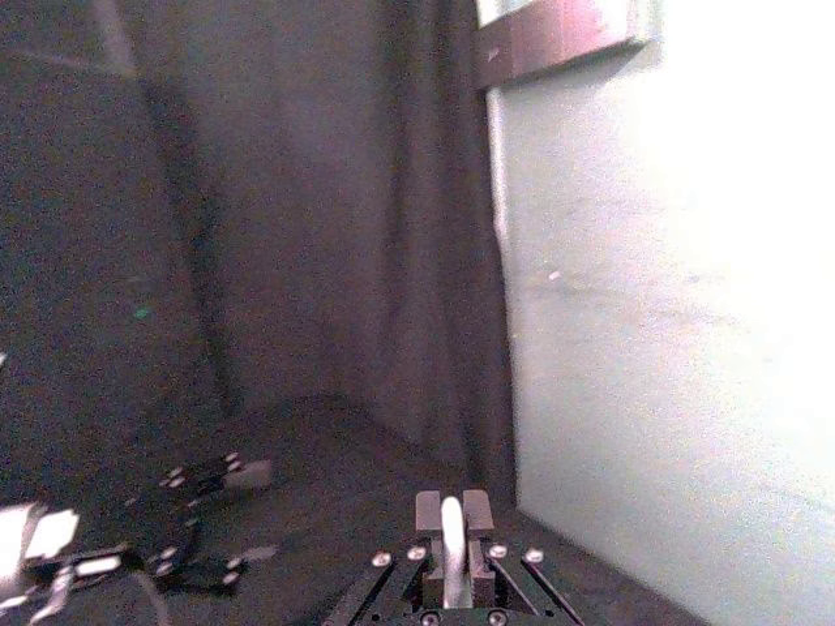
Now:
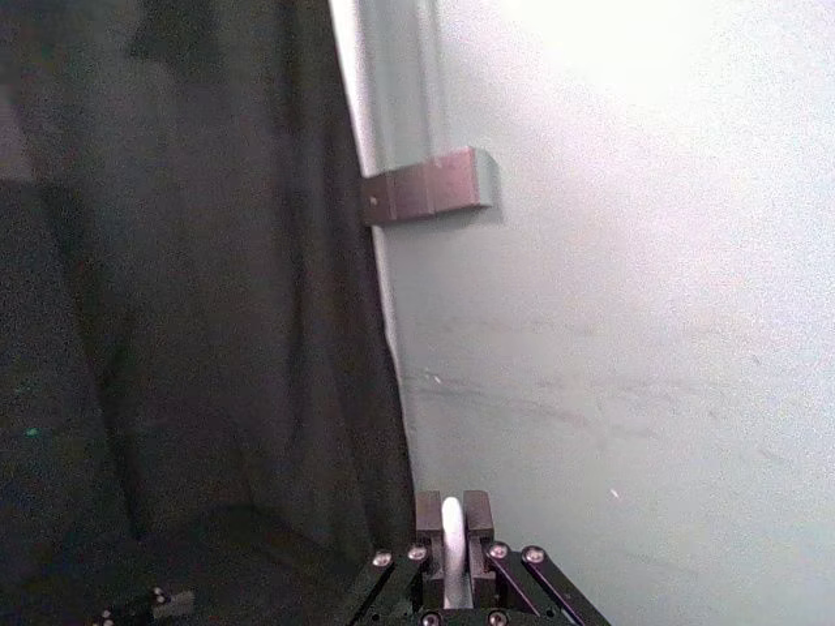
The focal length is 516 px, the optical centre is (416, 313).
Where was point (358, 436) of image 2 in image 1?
[456, 334]
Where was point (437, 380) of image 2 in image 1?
[554, 275]
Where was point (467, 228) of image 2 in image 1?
[610, 81]
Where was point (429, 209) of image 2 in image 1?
[564, 55]
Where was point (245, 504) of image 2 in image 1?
[335, 394]
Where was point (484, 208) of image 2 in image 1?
[638, 47]
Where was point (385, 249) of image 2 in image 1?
[503, 116]
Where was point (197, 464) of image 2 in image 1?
[287, 349]
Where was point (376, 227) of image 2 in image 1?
[493, 90]
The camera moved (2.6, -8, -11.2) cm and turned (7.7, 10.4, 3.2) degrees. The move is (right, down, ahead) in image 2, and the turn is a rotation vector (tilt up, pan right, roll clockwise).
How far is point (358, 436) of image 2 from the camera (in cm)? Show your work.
In image 1: (456, 334)
Lens distortion: small
Without the rotation = (456, 334) rotated by (-7.7, -10.4, -3.2) degrees = (365, 405)
Parallax in y = 405 - 436 = -31 px
Pixels from centre = 405 - 313 = 92 px
Depth = (focal length × move down - pixels from centre × move ahead) / parallax = (516 × (-8) - 92 × (-11.2)) / (-31) = (-4128 - (-1030.4)) / (-31) = -3097.6 / (-31) = 99.9 cm
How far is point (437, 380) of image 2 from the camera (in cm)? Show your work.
In image 1: (554, 275)
Lens distortion: small
Without the rotation = (554, 275) rotated by (-7.7, -10.4, -3.2) degrees = (457, 340)
Parallax in y = 340 - 380 = -40 px
Pixels from centre = 340 - 313 = 27 px
Depth = (focal length × move down - pixels from centre × move ahead) / parallax = (516 × (-8) - 27 × (-11.2)) / (-40) = (-4128 - (-302.4)) / (-40) = -3825.6 / (-40) = 95.6 cm
